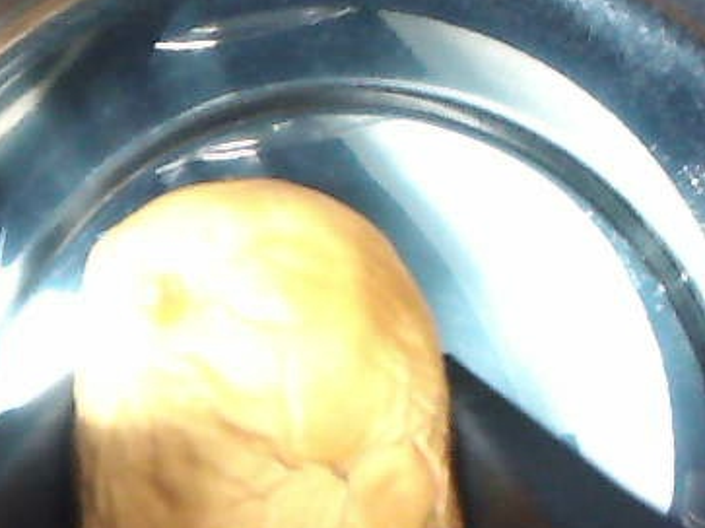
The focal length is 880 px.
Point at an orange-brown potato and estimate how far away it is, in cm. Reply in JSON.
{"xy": [270, 416], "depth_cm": 9.3}
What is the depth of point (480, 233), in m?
0.16
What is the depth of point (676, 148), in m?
0.14
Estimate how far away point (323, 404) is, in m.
0.09
